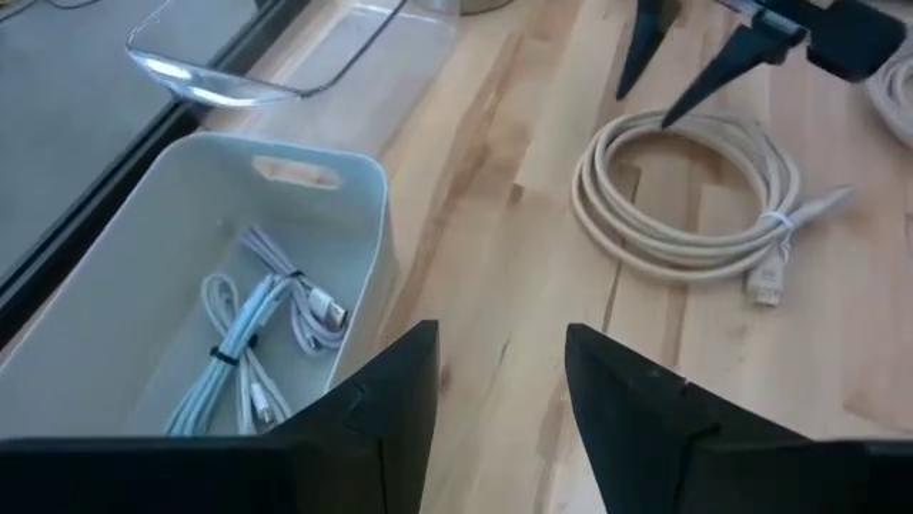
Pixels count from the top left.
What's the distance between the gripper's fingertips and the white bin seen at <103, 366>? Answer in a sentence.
The distance separating the white bin seen at <103, 366> from the fingertips is 0.247 m.

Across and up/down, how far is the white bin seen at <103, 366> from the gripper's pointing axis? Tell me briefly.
The gripper should go 0.203 m left and 0.082 m down.

